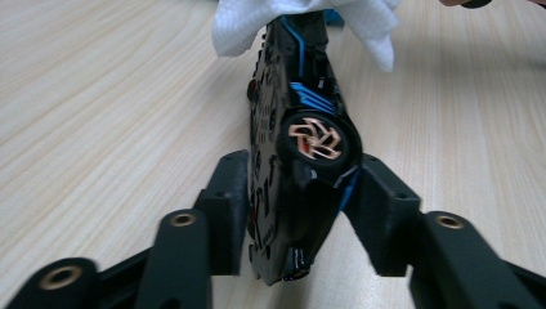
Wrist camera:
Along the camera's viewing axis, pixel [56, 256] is 119 millimetres out.
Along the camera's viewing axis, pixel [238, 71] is 212 millimetres out.
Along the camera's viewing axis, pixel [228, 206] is 70 millimetres out.
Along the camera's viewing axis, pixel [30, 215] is 129 millimetres out.
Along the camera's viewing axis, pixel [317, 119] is 78 millimetres out.
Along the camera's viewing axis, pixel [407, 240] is 72 millimetres out.
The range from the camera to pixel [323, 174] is 67 millimetres.
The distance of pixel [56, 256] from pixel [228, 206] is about 100 millimetres.
